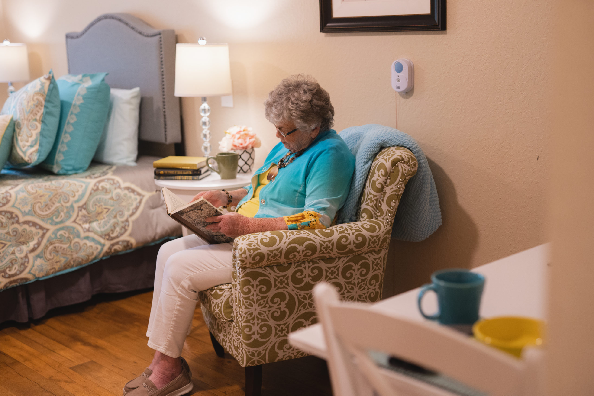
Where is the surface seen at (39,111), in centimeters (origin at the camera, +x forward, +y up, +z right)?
(273, 42, -126)

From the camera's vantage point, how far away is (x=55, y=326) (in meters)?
2.59

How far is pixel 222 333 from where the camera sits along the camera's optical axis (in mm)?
1897

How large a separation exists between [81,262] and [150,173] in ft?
1.90

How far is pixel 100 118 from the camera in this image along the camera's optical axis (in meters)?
2.92

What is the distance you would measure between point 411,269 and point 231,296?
77 centimetres

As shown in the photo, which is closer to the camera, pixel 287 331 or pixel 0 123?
pixel 287 331

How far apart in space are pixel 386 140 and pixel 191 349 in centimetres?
119

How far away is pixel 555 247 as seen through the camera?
0.61 meters

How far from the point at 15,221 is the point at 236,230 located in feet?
4.15

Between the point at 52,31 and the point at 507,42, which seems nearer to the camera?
the point at 507,42

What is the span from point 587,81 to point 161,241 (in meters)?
2.60

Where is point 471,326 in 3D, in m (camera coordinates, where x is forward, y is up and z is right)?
(0.83, -0.19, 0.26)

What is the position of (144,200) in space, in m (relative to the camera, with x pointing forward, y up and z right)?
(2.88, -0.01, -0.78)

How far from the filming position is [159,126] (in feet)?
10.2

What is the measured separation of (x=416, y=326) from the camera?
2.05 ft

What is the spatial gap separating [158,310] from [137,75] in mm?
1698

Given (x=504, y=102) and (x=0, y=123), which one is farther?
(x=0, y=123)

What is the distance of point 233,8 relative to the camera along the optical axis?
2.75 metres

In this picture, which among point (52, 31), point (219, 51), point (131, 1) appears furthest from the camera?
point (52, 31)

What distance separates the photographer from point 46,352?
2338mm

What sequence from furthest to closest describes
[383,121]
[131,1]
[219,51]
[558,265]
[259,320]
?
[131,1], [219,51], [383,121], [259,320], [558,265]

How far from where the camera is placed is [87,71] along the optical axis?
350 centimetres
